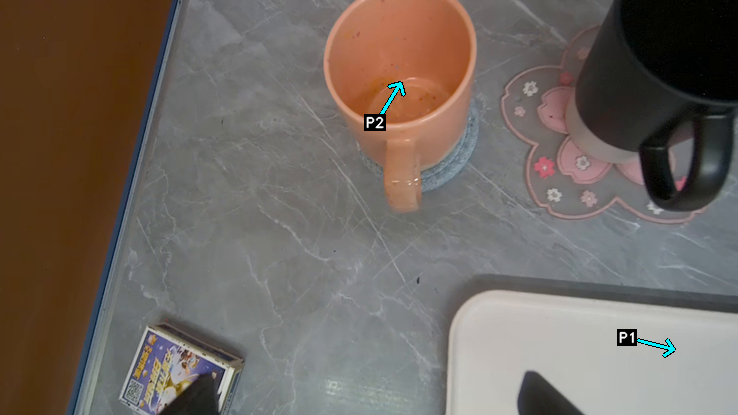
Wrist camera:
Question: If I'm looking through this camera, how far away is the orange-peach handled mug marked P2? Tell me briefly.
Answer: 27.9cm or so.

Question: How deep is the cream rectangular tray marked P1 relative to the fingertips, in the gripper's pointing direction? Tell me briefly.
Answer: 8.5cm more.

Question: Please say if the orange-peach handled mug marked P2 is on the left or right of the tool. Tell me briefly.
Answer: Right, no doubt.

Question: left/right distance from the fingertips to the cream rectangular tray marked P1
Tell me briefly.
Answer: Roughly 19.7cm to the right.

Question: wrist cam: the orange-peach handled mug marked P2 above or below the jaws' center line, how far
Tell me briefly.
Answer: Shift 4.8cm up to line up.

